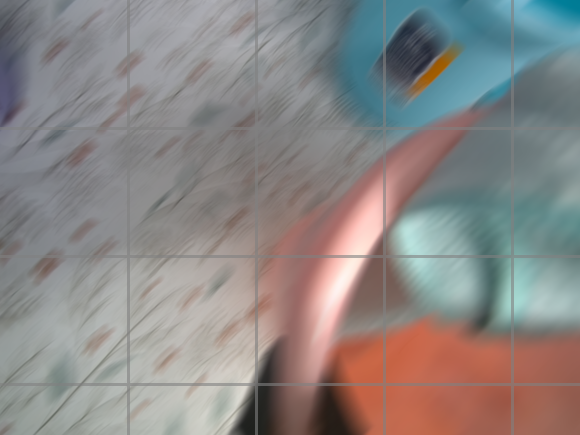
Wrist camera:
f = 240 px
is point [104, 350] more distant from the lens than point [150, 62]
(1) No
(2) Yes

1

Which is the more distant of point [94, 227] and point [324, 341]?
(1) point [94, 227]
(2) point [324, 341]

1

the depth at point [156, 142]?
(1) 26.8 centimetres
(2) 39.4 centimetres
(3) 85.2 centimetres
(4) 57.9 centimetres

1

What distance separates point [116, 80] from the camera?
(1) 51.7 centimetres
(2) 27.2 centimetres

2

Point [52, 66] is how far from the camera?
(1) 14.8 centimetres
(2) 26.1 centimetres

2

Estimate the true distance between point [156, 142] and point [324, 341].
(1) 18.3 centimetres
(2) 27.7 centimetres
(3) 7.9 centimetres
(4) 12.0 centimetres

2

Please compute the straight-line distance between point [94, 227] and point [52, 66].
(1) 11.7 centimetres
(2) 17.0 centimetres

2

